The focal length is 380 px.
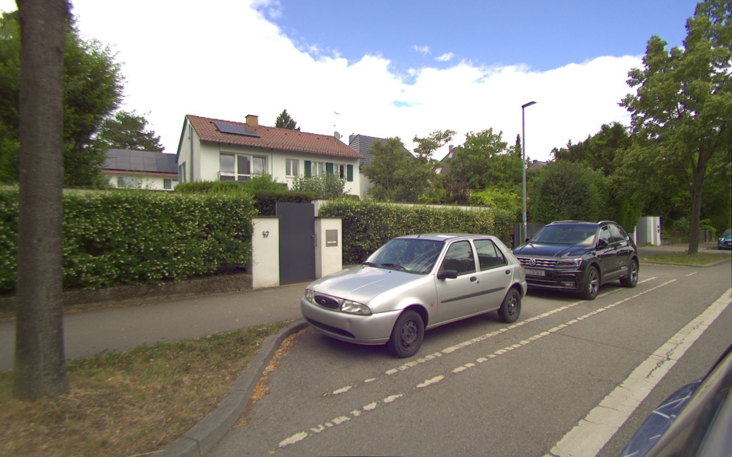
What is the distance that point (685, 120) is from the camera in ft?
57.1

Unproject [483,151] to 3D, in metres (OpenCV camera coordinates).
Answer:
(13.69, -7.86, 42.27)

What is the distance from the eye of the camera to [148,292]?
644cm

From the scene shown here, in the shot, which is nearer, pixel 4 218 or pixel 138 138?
pixel 4 218

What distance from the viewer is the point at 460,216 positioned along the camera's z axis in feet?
40.6

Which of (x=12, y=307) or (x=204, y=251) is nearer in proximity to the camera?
(x=12, y=307)

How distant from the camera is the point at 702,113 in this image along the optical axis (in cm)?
1596

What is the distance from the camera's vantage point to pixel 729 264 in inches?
591

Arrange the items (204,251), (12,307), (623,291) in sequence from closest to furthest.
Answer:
(12,307), (204,251), (623,291)

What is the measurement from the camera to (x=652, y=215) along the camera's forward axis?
27560 millimetres

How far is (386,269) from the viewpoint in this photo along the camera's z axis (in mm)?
4867

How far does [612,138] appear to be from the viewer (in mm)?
31327

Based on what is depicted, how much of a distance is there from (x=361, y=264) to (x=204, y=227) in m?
3.86

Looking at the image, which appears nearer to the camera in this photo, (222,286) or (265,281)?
(222,286)

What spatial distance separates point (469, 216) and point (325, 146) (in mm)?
16330

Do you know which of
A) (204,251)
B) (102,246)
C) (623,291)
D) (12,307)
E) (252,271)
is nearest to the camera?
(12,307)

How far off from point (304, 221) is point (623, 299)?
6957 millimetres

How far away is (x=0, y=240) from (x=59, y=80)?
13.3 feet

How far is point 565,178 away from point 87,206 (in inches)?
722

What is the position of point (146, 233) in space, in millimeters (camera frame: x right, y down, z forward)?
(-3579, 148, 6331)

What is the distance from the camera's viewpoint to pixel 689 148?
19161mm

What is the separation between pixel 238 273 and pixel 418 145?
9.77 metres

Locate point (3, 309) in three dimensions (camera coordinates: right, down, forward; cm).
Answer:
(-496, 113, 525)
